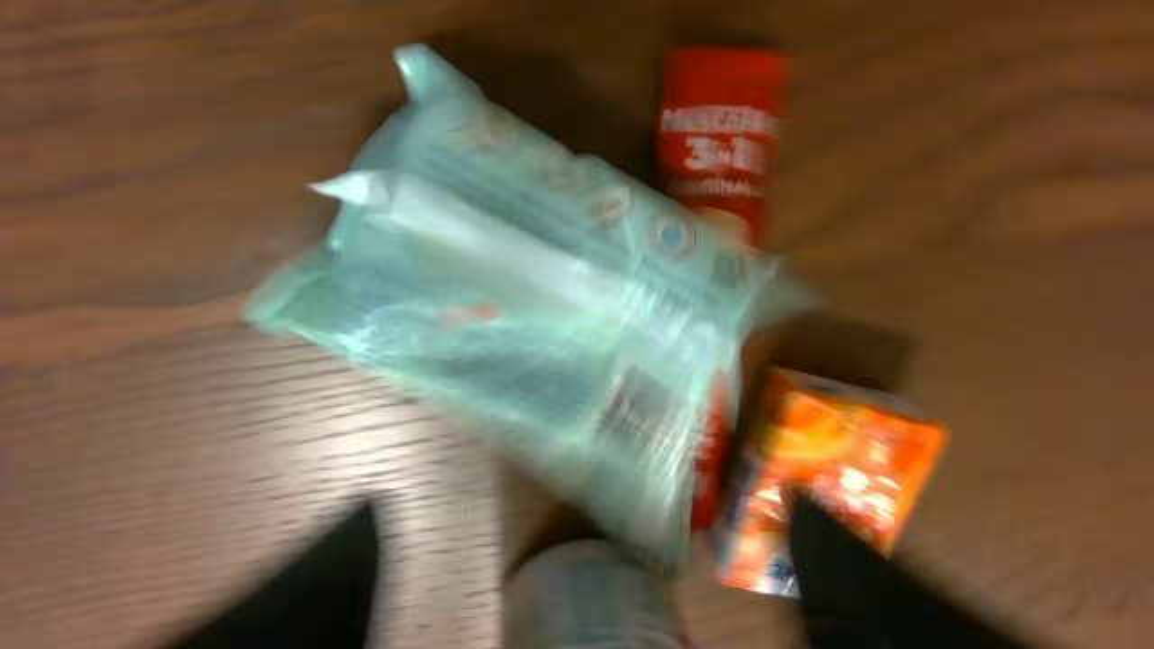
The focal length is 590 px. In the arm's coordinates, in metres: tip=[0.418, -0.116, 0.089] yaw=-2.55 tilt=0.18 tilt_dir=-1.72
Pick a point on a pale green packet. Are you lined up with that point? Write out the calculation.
Pale green packet: at (523, 343)
Spot straight below the gripper: (541, 378)
Offset right in the picture ~ -0.005 m
Offset up in the picture ~ 0.011 m
Picture right, in the arm's axes = (cos(yaw), sin(yaw)) = (cos(-2.55), sin(-2.55)) = (-0.830, -0.558)
Picture up, in the arm's axes = (-sin(yaw), cos(yaw)) = (0.558, -0.830)
Move = offset right * picture right + offset up * picture up = -0.005 * (-0.830, -0.558) + 0.011 * (0.558, -0.830) = (0.010, -0.006) m
Goal = tip + move = (0.418, -0.116) + (0.010, -0.006) = (0.428, -0.122) m
Distance to move = sqrt(0.010**2 + (-0.006)**2) = 0.012 m
Lined up (within 0.02 m)? 0.012 < 0.02, so yes
